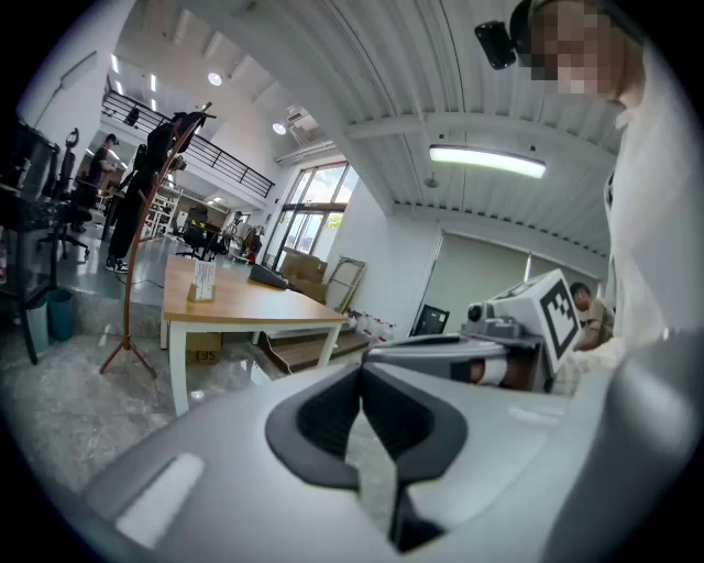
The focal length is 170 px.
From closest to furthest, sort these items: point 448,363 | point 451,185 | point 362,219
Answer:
point 448,363 → point 451,185 → point 362,219

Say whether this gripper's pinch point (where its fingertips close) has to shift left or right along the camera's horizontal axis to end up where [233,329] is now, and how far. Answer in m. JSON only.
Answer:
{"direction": "left", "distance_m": 0.467}

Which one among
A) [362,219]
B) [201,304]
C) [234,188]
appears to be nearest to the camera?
[201,304]

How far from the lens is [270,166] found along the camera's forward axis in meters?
5.702

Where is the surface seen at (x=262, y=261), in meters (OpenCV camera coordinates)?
(-3.505, -0.759, 5.773)

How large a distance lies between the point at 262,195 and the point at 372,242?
18.725 feet

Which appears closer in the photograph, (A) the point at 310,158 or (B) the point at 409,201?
(B) the point at 409,201

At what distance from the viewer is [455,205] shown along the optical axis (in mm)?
2711

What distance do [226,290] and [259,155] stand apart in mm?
7461

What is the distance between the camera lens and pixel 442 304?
2.957m

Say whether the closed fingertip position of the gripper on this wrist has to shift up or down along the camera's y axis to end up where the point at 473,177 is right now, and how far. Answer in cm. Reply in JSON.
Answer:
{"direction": "up", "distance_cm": 154.5}

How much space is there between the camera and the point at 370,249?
3.654m

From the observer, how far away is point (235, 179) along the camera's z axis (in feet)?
16.534

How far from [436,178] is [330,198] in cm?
381.8

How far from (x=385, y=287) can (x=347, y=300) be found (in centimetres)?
85.7

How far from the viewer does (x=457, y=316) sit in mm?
2800

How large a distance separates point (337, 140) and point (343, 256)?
2487mm

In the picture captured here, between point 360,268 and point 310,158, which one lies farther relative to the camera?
point 310,158

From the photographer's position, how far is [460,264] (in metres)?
2.945

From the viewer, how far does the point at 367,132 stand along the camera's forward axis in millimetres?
1587

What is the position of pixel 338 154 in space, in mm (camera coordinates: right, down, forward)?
(-569, -4259, 4764)

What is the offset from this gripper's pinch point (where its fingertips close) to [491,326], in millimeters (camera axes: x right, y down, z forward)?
(122, -10, 20)

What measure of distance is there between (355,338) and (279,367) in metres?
1.659

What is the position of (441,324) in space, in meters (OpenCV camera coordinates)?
(1.255, 0.638, 2.216)

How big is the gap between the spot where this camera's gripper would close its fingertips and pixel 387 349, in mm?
23

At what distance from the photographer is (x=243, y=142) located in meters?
4.437
